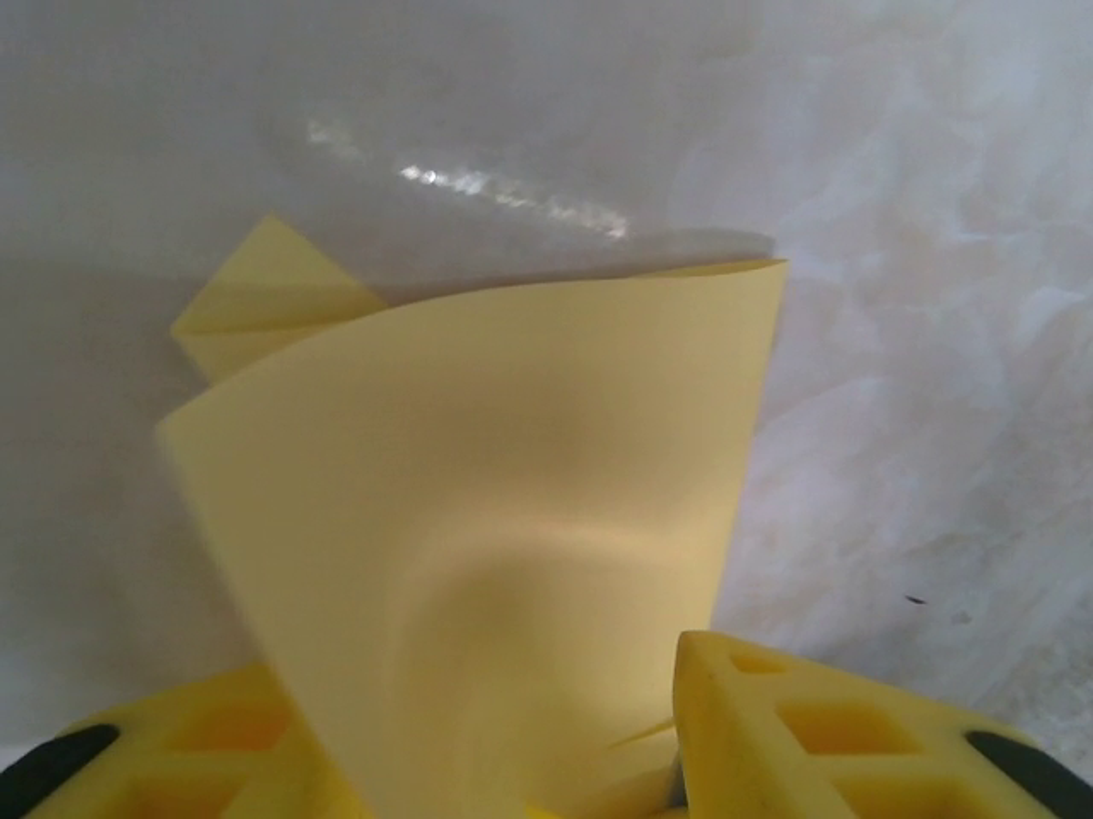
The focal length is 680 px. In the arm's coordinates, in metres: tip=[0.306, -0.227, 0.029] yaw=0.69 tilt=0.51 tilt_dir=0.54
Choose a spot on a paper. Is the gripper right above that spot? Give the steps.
Paper: pixel (514, 478)
Where the gripper would land: (513, 619)
Gap right in the image: about 0.002 m
Gap up in the image: about 0.024 m
Image right, in the arm's axes = (cos(yaw), sin(yaw)) = (cos(0.69), sin(0.69)) = (0.771, 0.637)
Image up, in the arm's axes = (-sin(yaw), cos(yaw)) = (-0.637, 0.771)
Move = gap right * image right + gap up * image up = 0.002 * (0.771, 0.637) + 0.024 * (-0.637, 0.771) = (-0.014, 0.020) m
Goal = tip + move = (0.306, -0.227) + (-0.014, 0.020) = (0.292, -0.207) m
Length of the move = sqrt((-0.014)^2 + 0.020^2) = 0.024 m
Lined up (within 0.02 m)? 0.024 >= 0.02, so no
